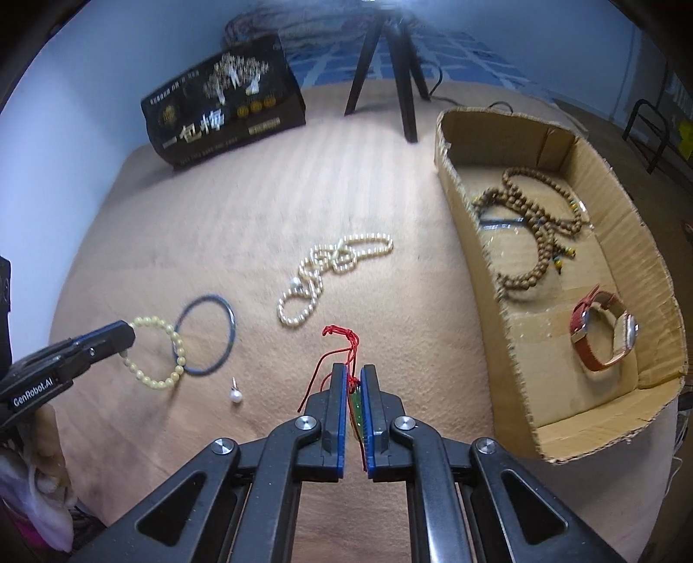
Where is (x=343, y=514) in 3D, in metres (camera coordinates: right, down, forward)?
(-0.004, 0.139, 0.132)

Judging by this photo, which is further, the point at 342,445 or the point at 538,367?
the point at 538,367

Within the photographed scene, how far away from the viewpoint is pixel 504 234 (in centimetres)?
18.7

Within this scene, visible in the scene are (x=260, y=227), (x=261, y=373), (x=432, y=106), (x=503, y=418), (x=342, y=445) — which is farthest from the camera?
(x=432, y=106)

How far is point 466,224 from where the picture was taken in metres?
0.151

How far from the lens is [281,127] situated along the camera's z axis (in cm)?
31.2

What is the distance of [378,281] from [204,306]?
0.153m

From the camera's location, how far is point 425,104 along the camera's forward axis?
304 mm

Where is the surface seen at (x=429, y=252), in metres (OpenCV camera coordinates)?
(0.062, -0.037, 0.197)

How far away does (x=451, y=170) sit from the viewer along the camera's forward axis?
0.473ft

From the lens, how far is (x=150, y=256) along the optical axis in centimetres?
26.2

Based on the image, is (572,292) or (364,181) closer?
(572,292)

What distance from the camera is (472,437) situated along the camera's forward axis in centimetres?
14.0

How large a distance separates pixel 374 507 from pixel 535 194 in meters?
0.293

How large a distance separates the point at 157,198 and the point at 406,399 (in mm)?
437

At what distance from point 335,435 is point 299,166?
0.924 ft

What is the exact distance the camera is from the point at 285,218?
239mm

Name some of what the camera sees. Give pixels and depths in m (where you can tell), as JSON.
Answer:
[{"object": "dark blue bangle", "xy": [206, 332]}, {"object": "red cord", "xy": [353, 340]}, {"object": "white pearl necklace", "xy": [318, 273]}, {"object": "red-strapped watch", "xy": [602, 338]}, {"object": "green pendant", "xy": [355, 405]}, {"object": "black printed bag", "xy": [225, 116], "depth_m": 0.277}]
